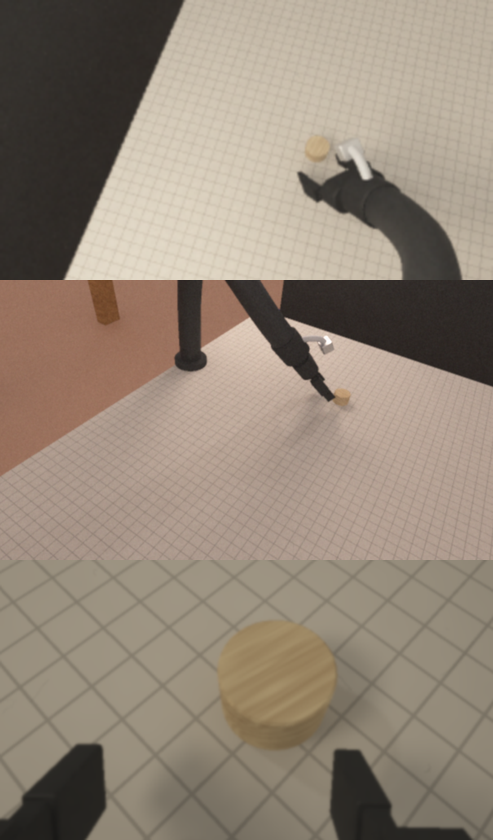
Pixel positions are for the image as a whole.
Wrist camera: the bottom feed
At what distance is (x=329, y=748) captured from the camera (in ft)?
0.502

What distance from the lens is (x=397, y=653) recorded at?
16.9 cm

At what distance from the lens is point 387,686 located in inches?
6.42

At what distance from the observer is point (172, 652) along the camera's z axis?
0.170m

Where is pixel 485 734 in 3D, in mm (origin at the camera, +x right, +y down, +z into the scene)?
(91, 13, 155)

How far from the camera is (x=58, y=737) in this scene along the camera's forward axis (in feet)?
0.510

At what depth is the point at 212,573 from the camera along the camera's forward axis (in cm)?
18.7

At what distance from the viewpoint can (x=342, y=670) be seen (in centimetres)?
16.6

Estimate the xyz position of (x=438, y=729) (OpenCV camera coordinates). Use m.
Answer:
(0.074, 0.011, 0.156)

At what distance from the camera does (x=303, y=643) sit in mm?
140
